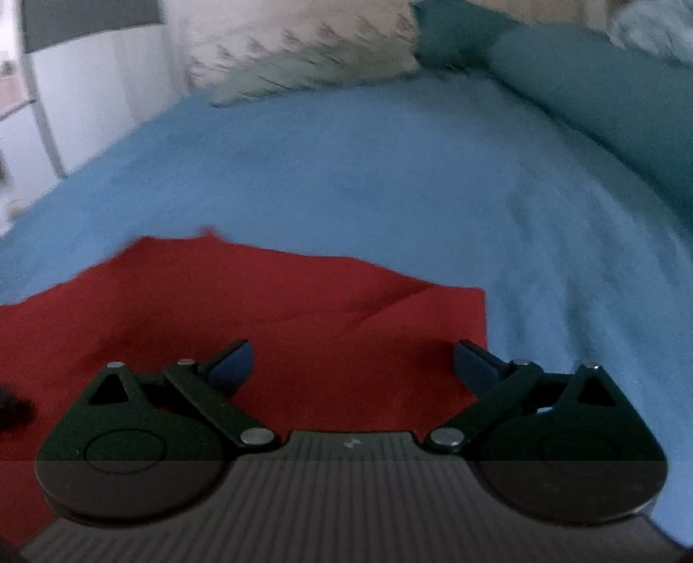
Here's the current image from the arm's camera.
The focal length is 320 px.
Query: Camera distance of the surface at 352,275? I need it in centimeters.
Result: around 18.0 cm
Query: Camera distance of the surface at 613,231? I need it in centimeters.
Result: around 18.4 cm
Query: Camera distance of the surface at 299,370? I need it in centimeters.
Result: around 13.7 cm
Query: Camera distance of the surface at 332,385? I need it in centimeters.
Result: around 13.0 cm
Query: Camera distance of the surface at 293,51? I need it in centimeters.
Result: around 77.1 cm
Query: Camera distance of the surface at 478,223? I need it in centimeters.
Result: around 21.1 cm
